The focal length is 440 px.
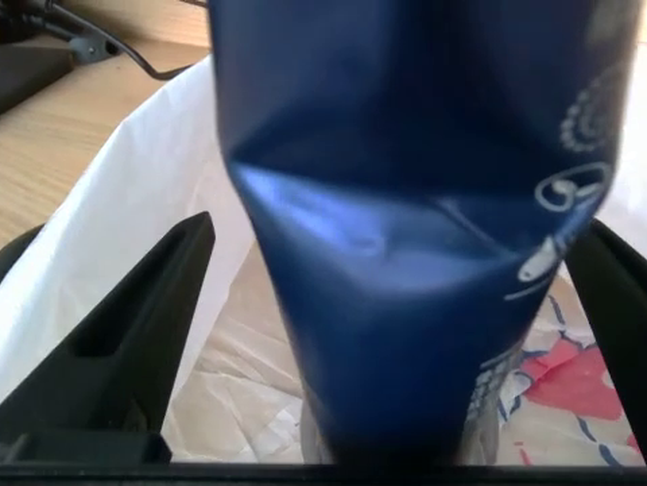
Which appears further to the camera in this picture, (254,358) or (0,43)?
(0,43)

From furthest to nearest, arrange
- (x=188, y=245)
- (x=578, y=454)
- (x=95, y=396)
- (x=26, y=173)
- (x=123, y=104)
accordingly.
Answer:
(x=123, y=104) > (x=26, y=173) > (x=578, y=454) > (x=188, y=245) > (x=95, y=396)

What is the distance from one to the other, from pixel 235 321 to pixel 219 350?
13 mm

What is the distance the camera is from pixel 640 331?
8.1 centimetres

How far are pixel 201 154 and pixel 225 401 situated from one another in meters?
0.093

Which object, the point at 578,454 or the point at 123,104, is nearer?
the point at 578,454

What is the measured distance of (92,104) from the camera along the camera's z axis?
1.181ft

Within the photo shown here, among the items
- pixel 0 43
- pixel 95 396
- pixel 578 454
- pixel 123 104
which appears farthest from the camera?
pixel 0 43

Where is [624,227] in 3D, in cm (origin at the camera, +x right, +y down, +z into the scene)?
(11.9, -0.6, 16.6)

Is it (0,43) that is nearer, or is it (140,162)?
(140,162)

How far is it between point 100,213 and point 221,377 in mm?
88

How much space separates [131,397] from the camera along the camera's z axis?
7.9cm

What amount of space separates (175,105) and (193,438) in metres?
0.111

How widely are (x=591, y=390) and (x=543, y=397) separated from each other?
0.061ft

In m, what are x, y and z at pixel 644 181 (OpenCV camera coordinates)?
(0.124, -0.024, 0.161)

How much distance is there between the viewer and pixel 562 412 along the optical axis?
158 mm

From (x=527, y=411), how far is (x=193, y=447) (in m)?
0.121

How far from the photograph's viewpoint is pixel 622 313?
0.284ft

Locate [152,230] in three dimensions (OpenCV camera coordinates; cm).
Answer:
(-4.5, -0.3, 12.2)

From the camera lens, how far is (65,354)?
77 millimetres

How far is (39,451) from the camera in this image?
2.47 inches

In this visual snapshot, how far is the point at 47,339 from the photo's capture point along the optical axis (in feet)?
0.341

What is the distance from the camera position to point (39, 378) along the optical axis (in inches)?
2.89
